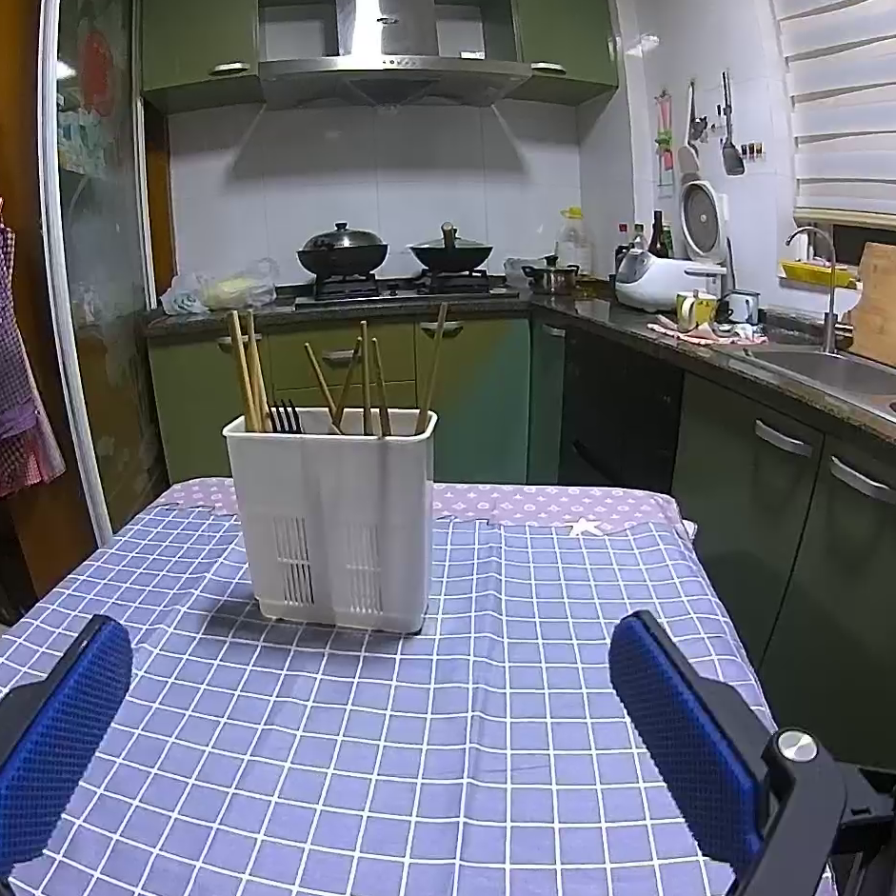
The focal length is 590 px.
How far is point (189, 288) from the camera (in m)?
1.978
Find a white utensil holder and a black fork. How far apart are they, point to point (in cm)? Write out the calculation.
White utensil holder: at (335, 513), depth ≈ 40.2 cm
Black fork: at (285, 416), depth ≈ 44.8 cm
Offset in the image plane ≈ 8.1 cm
Depth offset = 44.8 − 40.2 = 4.6 cm
Distance = √(offset in the image plane² + depth offset²) = √(8.1² + 4.6²) = 9.3 cm
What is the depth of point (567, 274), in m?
2.009
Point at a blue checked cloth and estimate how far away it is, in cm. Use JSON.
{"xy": [368, 766], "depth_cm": 31.2}
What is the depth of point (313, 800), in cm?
28.9
